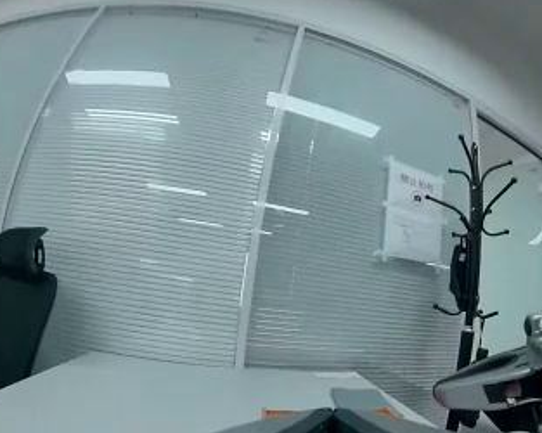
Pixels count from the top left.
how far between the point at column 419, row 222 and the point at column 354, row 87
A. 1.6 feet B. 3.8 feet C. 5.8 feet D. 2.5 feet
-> D
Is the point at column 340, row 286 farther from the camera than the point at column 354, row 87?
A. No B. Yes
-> A
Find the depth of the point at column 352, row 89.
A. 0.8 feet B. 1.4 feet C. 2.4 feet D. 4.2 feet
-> D
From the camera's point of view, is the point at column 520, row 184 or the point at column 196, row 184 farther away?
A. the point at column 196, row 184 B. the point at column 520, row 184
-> B
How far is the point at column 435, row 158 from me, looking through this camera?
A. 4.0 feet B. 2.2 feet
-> A
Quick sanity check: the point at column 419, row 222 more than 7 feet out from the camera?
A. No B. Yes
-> A
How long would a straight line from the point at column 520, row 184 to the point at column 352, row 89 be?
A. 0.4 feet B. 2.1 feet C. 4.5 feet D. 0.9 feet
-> C
